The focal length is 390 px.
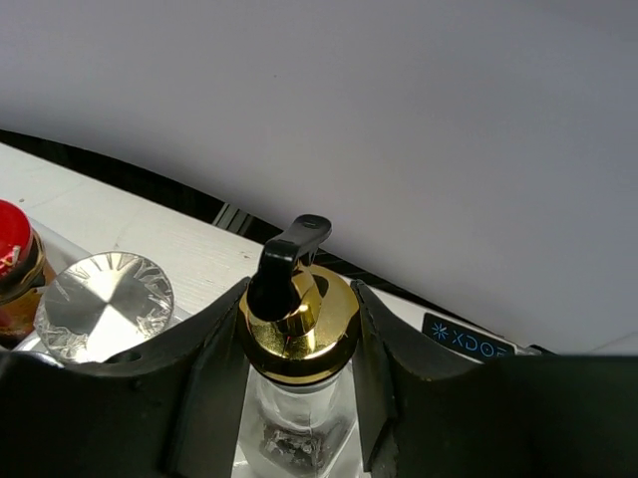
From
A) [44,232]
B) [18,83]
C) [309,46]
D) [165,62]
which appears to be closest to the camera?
[309,46]

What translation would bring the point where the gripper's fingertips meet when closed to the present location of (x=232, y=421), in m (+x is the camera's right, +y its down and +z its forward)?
(-0.018, 0.032, -0.042)

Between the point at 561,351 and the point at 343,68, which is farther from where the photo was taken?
the point at 561,351

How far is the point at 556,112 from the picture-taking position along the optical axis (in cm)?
26.0

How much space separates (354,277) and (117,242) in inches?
10.29

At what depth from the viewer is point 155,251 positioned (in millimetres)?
409

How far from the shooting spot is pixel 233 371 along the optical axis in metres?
0.107

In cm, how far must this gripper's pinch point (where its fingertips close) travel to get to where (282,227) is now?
32.6

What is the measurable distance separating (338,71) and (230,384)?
25.8 cm

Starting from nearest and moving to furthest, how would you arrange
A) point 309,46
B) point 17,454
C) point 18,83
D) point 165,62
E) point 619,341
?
point 17,454 → point 309,46 → point 165,62 → point 619,341 → point 18,83

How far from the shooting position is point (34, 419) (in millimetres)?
37

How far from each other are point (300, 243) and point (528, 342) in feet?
1.429

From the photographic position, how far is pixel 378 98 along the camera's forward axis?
0.300 metres

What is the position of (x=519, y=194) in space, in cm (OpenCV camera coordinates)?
(16.3, -4.1, 31.5)

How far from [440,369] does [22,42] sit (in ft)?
1.590

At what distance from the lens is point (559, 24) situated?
22.5cm

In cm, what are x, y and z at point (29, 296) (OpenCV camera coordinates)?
(-20.1, 3.6, 26.7)

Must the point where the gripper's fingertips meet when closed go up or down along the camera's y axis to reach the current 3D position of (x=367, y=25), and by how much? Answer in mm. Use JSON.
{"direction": "up", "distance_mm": 166}

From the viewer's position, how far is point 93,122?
1.438 feet

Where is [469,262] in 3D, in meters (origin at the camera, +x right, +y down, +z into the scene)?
(0.151, 0.018, 0.392)

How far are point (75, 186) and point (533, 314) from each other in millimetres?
518

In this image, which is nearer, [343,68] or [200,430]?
[200,430]

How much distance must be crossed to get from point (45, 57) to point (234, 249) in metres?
0.264

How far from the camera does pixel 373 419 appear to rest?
0.280 feet

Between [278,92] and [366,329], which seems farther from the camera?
[278,92]

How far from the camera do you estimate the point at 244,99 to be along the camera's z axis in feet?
1.130

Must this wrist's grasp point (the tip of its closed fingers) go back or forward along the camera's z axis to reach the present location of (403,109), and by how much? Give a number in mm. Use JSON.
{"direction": "forward", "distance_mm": 149}
